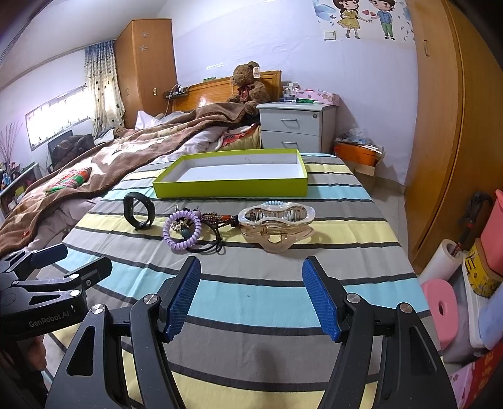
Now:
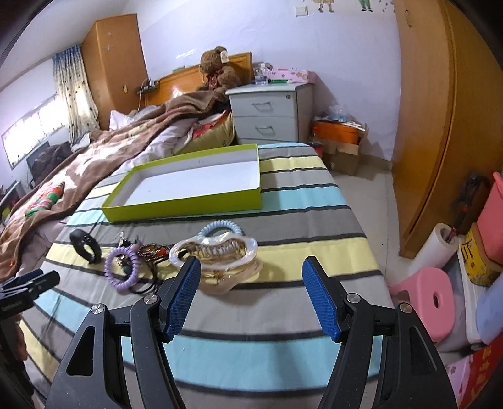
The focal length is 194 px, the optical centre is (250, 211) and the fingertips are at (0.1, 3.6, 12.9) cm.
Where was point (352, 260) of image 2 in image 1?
[379, 234]
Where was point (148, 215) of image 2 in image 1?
[200, 194]
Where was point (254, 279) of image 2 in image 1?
[307, 241]
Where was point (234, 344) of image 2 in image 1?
[296, 290]
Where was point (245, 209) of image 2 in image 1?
[291, 195]
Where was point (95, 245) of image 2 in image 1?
[151, 209]
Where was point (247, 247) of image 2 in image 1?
[307, 211]
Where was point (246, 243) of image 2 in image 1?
[306, 209]
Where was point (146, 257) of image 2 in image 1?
[210, 221]
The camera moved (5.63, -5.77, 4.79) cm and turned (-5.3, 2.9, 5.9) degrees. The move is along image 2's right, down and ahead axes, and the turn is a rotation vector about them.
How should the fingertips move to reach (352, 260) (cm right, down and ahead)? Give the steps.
In image 1: (379, 234)
Lens distortion: noticeable, but triangulation still works here
Without the rotation = (379, 234) rotated by (5.3, -2.9, -5.9) degrees = (366, 203)
Shift in y = 203 - 260 = -57 px
Pixels from centre = 203 - 211 = -8 px
Depth = (focal length × move down - pixels from centre × move ahead) / shift = (194 × (-5.77) - (-8) × 4.79) / (-57) = (-1119.38 - (-38.32)) / (-57) = -1081.06 / (-57) = 19.0 cm
Right of the camera ≈ 11.4 cm
Down from the camera ≈ 5.4 cm
From the fingertips = (right, down, depth) - fingertips = (11.4, 5.4, 19.0) - (0.1, 3.6, 12.9) = (11.3, 1.8, 6.1) cm
Between the fingers? no
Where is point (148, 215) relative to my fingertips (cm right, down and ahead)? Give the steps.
In image 1: (200, 194)
Lens distortion: too large to triangulate
Depth ≈ 27.0 cm
Right of the camera ≈ -15.7 cm
Down from the camera ≈ 0.7 cm
From the fingertips = (right, down, depth) - fingertips = (-15.7, 0.7, 27.0) - (0.1, 3.6, 12.9) = (-15.8, -2.9, 14.1) cm
Between the fingers? no
